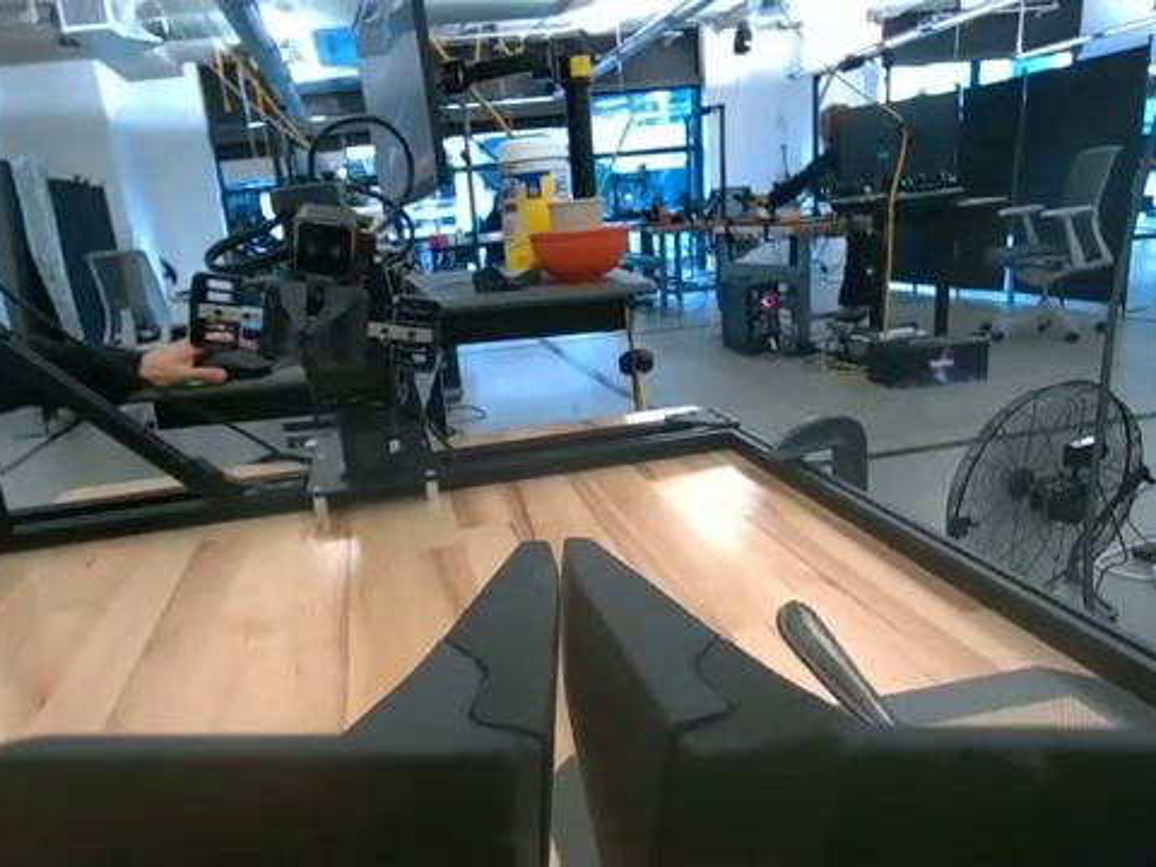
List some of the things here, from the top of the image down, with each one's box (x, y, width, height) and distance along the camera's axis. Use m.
1. computer monitor: [356, 0, 94, 205]; 1.138 m
2. computer monitor: [841, 92, 118, 101]; 4.252 m
3. gray office chair: [980, 144, 142, 198]; 4.113 m
4. orange bowl: [530, 226, 99, 56]; 1.096 m
5. black box: [867, 337, 123, 51]; 3.958 m
6. black fan: [946, 381, 203, 207]; 1.815 m

